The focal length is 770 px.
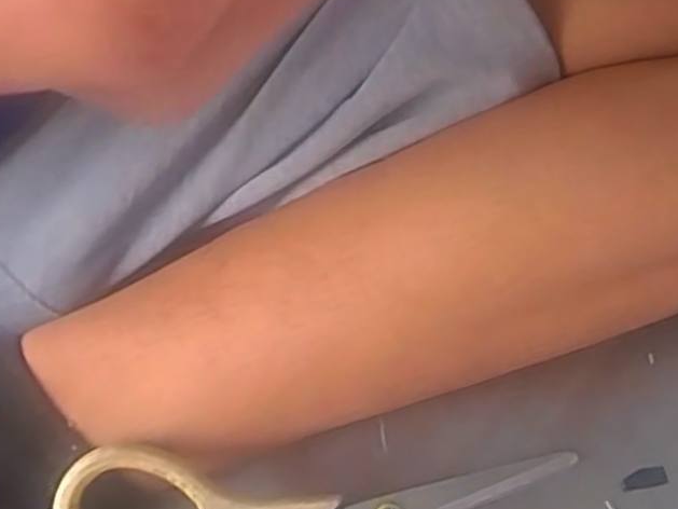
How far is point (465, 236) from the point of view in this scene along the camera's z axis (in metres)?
0.244

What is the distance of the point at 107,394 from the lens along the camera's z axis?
0.275 m

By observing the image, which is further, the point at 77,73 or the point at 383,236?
the point at 383,236

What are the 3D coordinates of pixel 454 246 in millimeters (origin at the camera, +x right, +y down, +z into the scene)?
(38, -3, 246)

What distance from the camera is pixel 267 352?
0.871 ft

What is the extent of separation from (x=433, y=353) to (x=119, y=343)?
110mm

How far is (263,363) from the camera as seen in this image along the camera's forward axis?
0.266m

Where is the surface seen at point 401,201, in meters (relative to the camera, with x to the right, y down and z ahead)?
(0.021, -0.018, 0.254)

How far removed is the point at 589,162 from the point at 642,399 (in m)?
0.110

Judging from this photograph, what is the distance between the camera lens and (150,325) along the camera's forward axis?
0.280m

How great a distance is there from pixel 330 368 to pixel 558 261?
0.086m

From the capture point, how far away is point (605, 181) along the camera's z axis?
232 millimetres

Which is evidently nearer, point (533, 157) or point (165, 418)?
point (533, 157)

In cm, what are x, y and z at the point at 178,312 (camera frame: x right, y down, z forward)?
(-5.4, 2.0, 27.8)

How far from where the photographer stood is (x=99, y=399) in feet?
0.902

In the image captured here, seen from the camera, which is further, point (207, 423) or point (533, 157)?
point (207, 423)

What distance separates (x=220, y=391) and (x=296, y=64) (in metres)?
0.121

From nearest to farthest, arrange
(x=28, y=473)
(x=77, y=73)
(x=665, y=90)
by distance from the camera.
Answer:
(x=77, y=73)
(x=665, y=90)
(x=28, y=473)

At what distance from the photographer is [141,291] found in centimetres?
29.1

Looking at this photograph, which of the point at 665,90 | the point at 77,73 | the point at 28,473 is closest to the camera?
the point at 77,73

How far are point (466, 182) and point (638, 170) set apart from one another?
0.180 feet

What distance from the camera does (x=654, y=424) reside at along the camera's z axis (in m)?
0.285

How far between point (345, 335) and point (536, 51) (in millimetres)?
116
